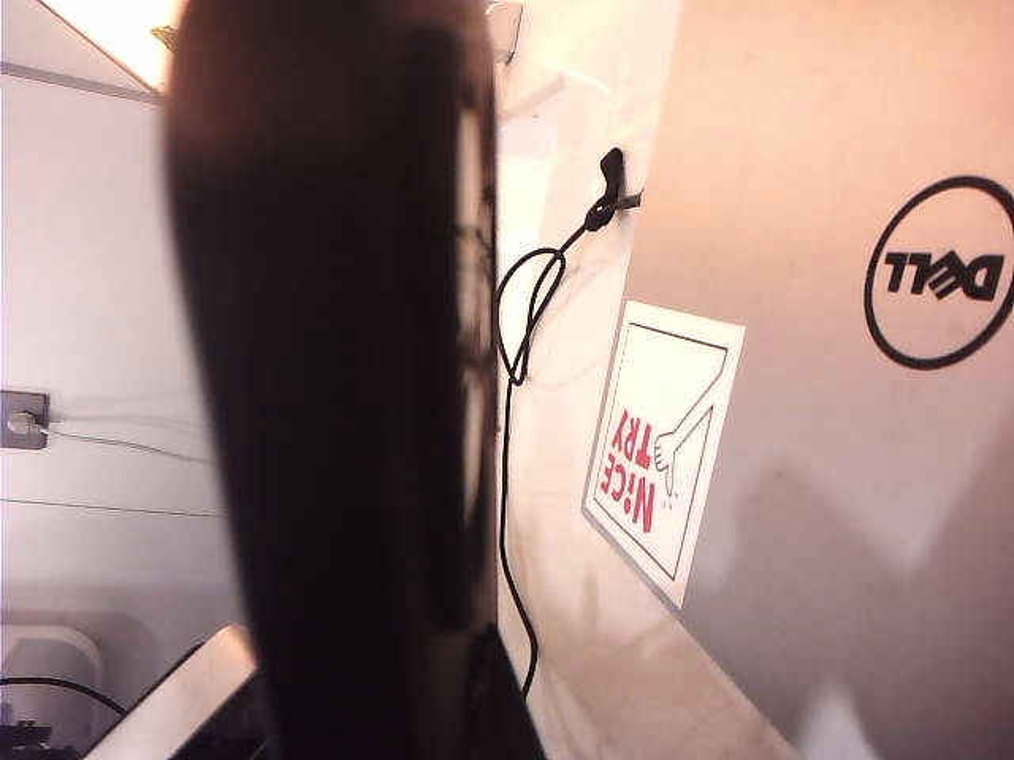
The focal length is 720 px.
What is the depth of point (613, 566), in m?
0.319
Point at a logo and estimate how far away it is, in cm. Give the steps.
Location: (938, 300)
Endpoints: (938, 182), (938, 368)
Span in pixels = 368 - 182 = 186 px
Real span ≈ 4.0 cm
Distance from the camera = focal length × real span / span in pixels = 720 × 4.0 / 186 = 15.5 cm
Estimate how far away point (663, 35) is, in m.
0.359
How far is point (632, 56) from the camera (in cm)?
39.3
